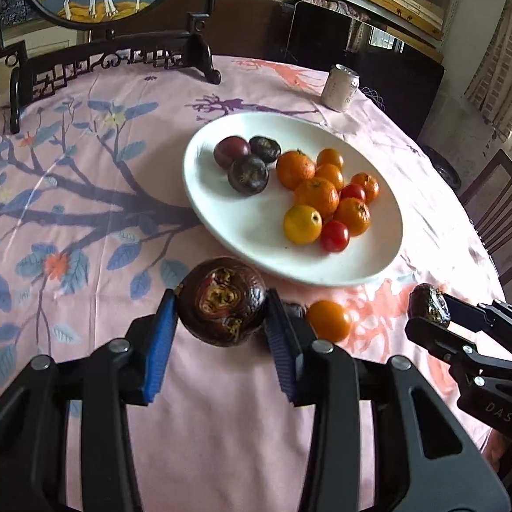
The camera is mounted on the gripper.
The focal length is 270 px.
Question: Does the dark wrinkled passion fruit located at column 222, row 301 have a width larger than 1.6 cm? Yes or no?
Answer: Yes

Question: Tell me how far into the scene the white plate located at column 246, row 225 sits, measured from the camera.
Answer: About 25.4 cm

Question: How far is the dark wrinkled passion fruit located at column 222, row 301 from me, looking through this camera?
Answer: About 10.7 cm

